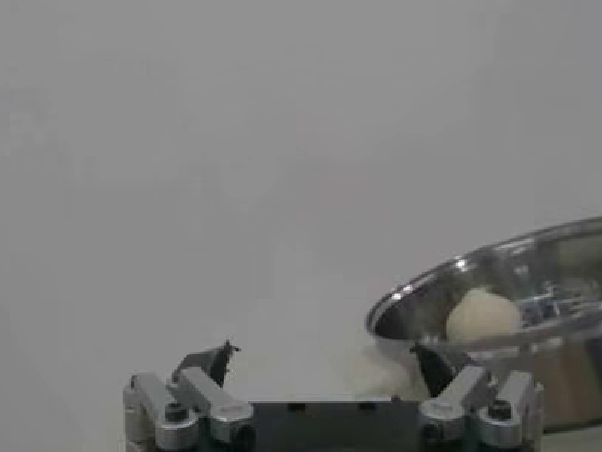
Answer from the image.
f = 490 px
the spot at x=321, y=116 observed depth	70 centimeters
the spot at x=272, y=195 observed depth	70 centimeters
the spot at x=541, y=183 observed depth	74 centimeters
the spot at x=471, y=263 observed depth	56 centimeters
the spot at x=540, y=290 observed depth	53 centimeters
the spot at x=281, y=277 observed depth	70 centimeters
